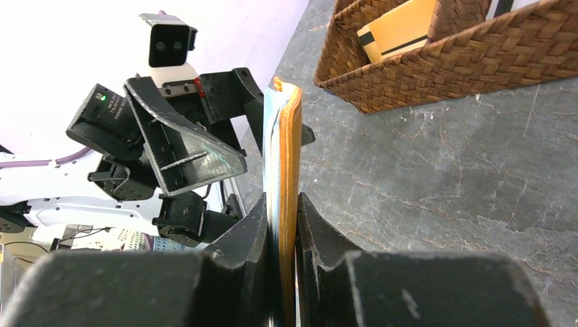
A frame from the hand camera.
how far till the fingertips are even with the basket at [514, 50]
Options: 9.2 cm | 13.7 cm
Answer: 9.2 cm
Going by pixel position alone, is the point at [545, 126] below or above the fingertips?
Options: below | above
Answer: above
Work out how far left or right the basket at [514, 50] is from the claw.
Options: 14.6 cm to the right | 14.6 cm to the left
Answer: 14.6 cm to the right
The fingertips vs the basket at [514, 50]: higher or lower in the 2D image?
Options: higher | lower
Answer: lower
